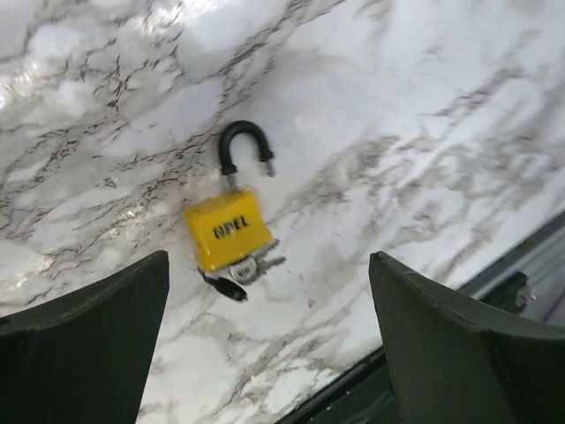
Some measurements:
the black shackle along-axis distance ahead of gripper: 92 millimetres
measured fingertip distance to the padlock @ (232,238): 64 millimetres
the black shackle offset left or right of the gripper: 20 millimetres to the left
